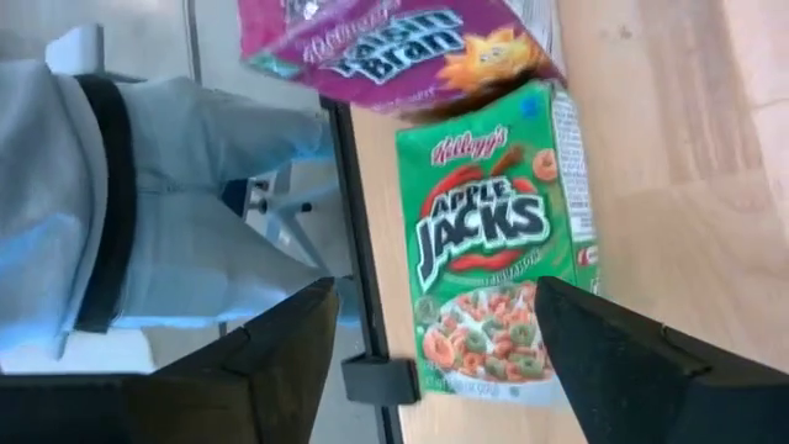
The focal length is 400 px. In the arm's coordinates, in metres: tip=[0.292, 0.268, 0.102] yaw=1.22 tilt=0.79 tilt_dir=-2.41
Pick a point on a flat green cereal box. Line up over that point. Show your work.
Flat green cereal box: at (501, 252)
Spot straight below the gripper: (514, 271)
Gap right in the image: about -0.006 m
Gap up in the image: about 0.006 m
Image right, in the arm's axes = (cos(yaw), sin(yaw)) = (cos(1.22), sin(1.22)) = (0.344, 0.939)
Image up, in the arm's axes = (-sin(yaw), cos(yaw)) = (-0.939, 0.344)
Move = gap right * image right + gap up * image up = -0.006 * (0.344, 0.939) + 0.006 * (-0.939, 0.344) = (-0.008, -0.004) m
Target = tip + move = (0.292, 0.268) + (-0.008, -0.004) = (0.284, 0.264) m
Length of the move = sqrt((-0.008)^2 + (-0.004)^2) = 0.009 m
Already lined up (within 0.02 m)? 0.009 < 0.02, so yes
